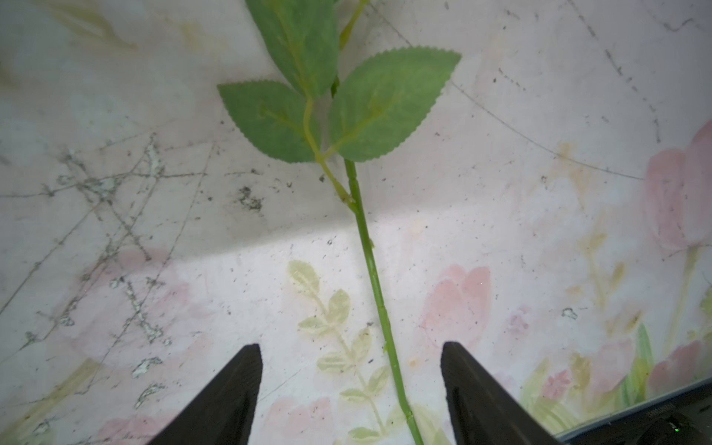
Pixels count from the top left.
Does the white rose located at (372, 269) lie closer than 100 mm to the tips of the claw? -> Yes.
